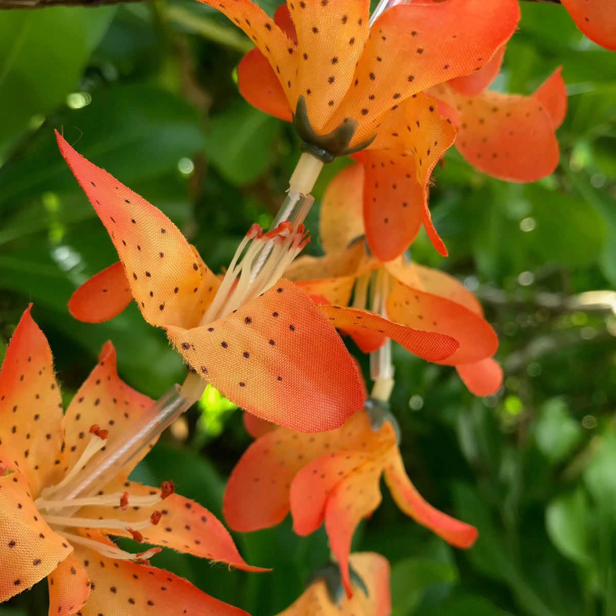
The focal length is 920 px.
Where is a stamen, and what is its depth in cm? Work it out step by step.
Location: (109, 549)
Edge pixels: (56, 532), (151, 557)
Size in the image = sqrt((151 - 56)^2 + (557 - 532)^2) = 98 px
Actual size ≈ 2.5 cm
Distance from the camera = focal length * actual size / size in the image = 920 * 2.5 / 98 = 23.5 cm
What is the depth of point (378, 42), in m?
0.22
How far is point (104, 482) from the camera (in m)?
0.24
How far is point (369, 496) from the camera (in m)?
0.29
